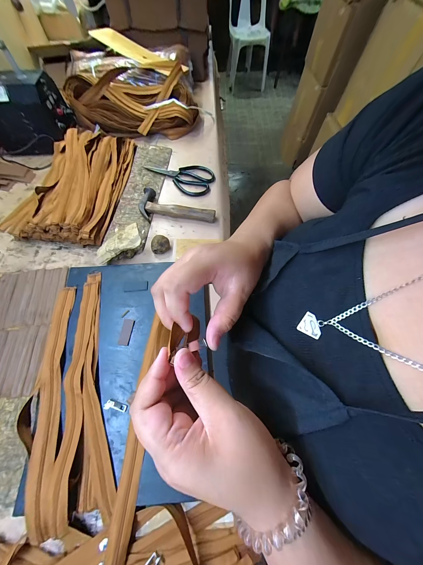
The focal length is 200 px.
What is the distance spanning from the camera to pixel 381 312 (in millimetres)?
163

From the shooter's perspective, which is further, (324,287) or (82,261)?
(82,261)

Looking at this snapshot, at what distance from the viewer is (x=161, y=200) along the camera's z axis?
547 millimetres

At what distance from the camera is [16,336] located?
0.390m

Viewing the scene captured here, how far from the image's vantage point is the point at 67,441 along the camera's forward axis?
0.302 meters

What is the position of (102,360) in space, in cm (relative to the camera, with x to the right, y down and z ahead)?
(-20.2, 14.4, 36.3)

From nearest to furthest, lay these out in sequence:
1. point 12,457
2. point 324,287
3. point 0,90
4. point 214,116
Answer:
point 324,287 → point 12,457 → point 0,90 → point 214,116

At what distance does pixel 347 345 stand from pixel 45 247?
2.041 feet

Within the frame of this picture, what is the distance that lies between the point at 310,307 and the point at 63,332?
431 mm

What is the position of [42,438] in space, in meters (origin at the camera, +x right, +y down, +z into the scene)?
(-0.259, 0.240, 0.296)

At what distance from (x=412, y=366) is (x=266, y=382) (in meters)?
0.107

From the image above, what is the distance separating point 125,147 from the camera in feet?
1.969

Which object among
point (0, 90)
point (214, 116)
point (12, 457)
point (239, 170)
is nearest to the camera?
point (12, 457)

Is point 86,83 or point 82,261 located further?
point 86,83

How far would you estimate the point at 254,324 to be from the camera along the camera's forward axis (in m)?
0.220

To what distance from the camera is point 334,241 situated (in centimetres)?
18.5

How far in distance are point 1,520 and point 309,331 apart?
0.518 m

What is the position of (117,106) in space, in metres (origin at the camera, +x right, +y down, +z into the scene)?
(-0.293, -0.543, 0.618)

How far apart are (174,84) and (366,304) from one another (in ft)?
2.734

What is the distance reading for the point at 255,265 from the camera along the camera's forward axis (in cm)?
20.8

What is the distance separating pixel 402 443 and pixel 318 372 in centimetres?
5.7

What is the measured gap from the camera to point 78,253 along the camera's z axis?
1.560ft

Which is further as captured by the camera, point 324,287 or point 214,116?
point 214,116
